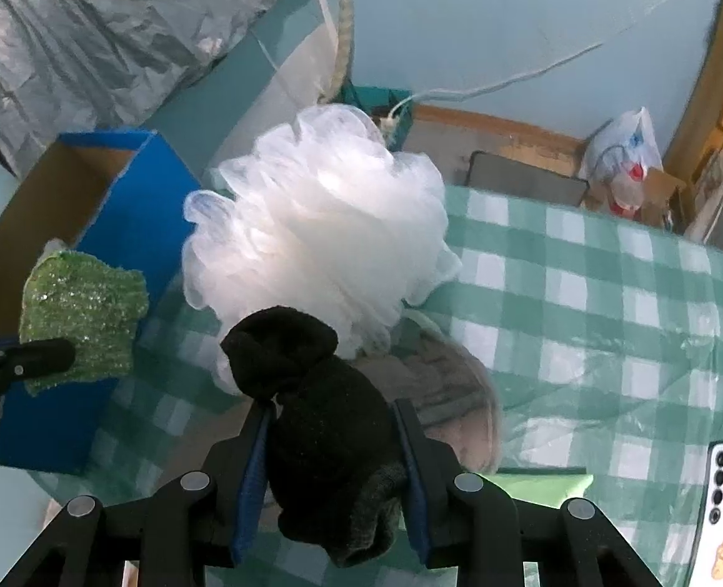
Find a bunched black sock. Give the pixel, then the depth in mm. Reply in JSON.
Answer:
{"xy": [329, 439], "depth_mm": 94}

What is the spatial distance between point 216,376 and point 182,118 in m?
0.66

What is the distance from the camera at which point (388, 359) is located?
8.45 inches

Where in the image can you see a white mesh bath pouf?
[316, 239]

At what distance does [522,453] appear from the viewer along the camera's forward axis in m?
0.22

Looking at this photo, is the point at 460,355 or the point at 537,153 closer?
the point at 460,355

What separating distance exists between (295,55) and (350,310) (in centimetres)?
108.0

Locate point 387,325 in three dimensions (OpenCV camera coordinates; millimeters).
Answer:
(15, 18, 218)

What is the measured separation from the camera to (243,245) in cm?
19.0

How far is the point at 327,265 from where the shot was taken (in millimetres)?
188

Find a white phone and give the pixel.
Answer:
(722,508)

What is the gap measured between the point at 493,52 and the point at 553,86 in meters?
0.22

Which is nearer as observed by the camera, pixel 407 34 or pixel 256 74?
pixel 256 74

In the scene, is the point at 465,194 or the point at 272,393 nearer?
the point at 272,393

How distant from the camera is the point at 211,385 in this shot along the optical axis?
0.914ft

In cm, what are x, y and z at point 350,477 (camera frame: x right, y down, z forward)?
(-0.2, 4.6, 8.8)

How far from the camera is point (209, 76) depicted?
71.6cm

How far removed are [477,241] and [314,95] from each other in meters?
1.07

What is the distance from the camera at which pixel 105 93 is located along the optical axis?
45.9 centimetres

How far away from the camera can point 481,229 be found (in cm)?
29.8
